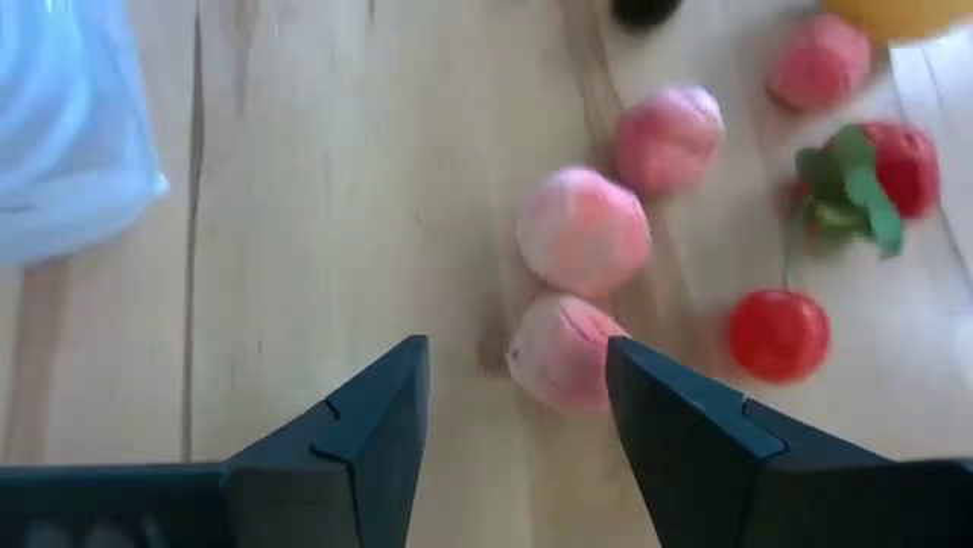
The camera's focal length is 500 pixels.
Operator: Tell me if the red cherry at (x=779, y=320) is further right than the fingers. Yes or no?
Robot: yes
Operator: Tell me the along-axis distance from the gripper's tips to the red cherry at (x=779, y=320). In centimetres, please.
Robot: 1.7 centimetres
